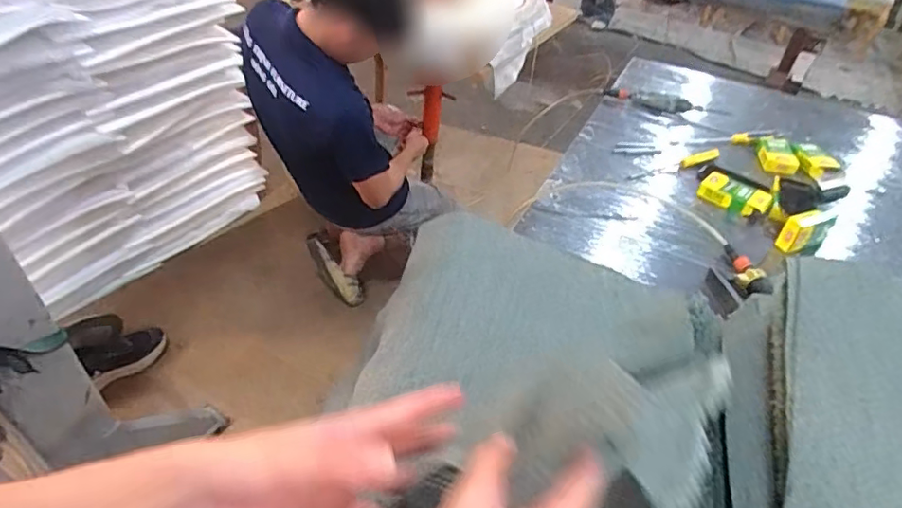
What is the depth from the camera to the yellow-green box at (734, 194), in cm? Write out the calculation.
Edge pixels: (700, 182), (768, 210)
Actual size across the line of sight ≈ 17.6 cm
Size in the image = √((768 - 700)² + (210 - 182)²) = 74 px
Focal length ≈ 570 px
Distance from the camera = focal length × actual size / size in the image = 570 × 17.6 / 74 = 135.6 cm
